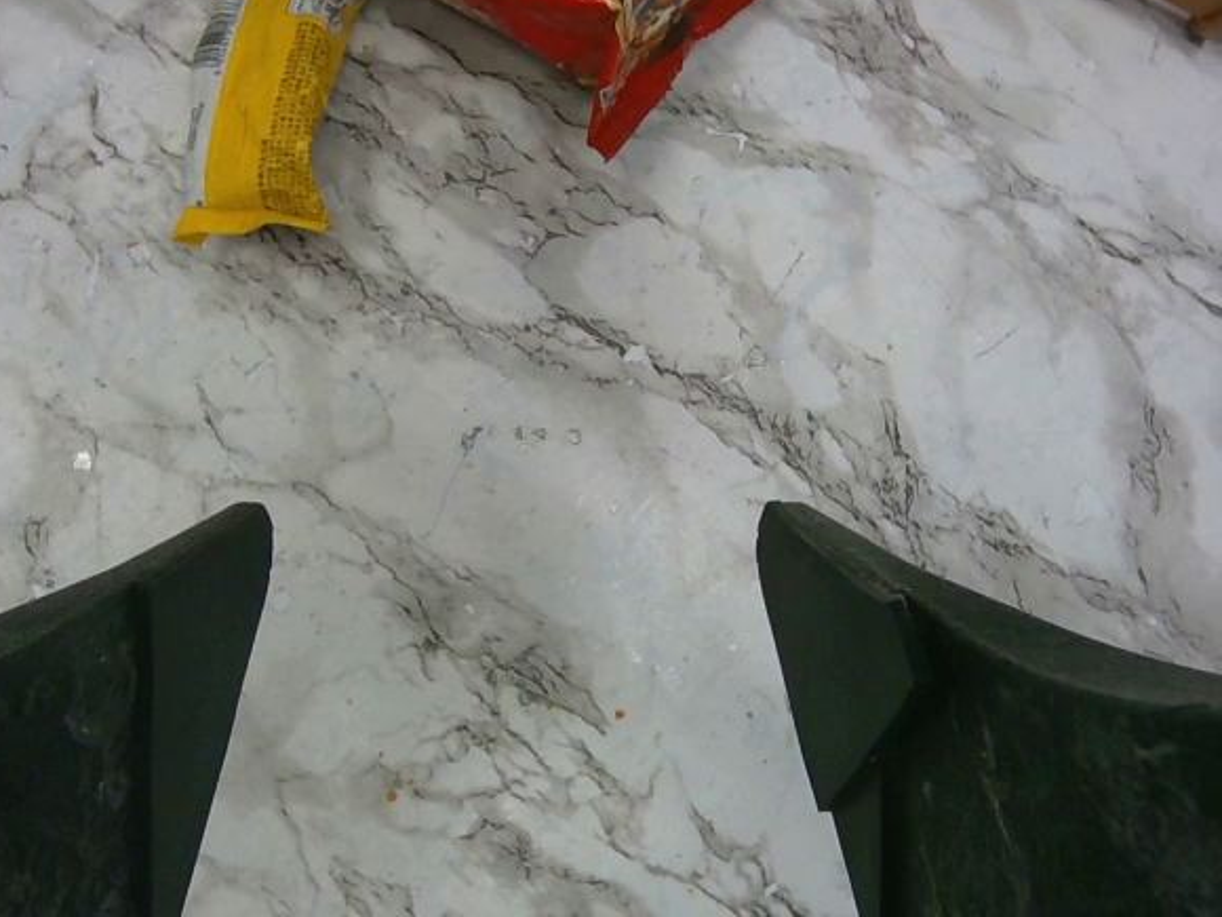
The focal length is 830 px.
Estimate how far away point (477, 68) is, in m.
0.304
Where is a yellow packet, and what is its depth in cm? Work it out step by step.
Pixel: (274, 41)
Opposite edges: (193, 73), (330, 95)
Apparent size = √((330 - 193)² + (95 - 73)²) = 139 px
True size ≈ 4.6 cm
Distance = focal length · true size / apparent size = 830 · 4.6 / 139 = 27.5 cm
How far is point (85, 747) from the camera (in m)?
0.088
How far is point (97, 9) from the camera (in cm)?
29.5
